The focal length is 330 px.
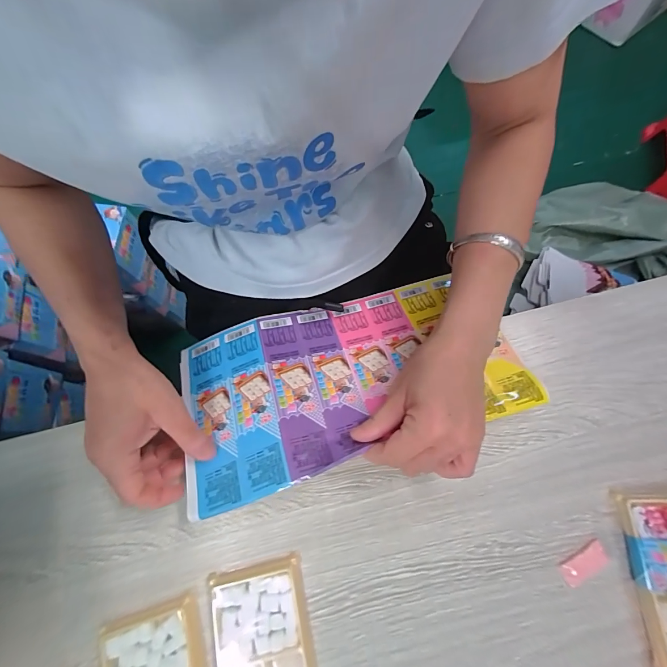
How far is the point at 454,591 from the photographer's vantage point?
0.950ft

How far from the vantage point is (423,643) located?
27.9cm

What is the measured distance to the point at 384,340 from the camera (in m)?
0.350

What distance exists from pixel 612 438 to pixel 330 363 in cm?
28.3

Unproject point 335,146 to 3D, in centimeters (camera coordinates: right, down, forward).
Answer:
(0.1, -12.2, 21.6)

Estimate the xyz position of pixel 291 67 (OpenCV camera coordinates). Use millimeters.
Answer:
(-22, -141, 176)

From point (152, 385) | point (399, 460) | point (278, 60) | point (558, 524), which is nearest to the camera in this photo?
point (278, 60)

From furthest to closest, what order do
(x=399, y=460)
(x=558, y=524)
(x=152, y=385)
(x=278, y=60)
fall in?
1. (x=558, y=524)
2. (x=152, y=385)
3. (x=399, y=460)
4. (x=278, y=60)

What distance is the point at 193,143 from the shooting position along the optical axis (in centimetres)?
18.5

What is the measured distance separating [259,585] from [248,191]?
0.315m

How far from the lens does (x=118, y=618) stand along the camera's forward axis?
0.278 metres

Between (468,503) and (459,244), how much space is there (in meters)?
0.237

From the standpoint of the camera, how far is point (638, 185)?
1.212 meters

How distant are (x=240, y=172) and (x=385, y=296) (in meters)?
0.220

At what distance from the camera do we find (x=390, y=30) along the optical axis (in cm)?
17.1

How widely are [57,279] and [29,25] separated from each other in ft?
0.604

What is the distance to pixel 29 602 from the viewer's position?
0.285 meters

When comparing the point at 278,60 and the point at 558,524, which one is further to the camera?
the point at 558,524

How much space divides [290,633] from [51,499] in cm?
25.0

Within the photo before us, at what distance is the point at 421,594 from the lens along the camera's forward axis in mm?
289

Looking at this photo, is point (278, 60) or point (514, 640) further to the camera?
point (514, 640)

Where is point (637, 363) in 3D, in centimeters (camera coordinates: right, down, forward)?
(32.6, 3.3, 35.6)

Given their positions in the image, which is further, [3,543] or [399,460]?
[3,543]
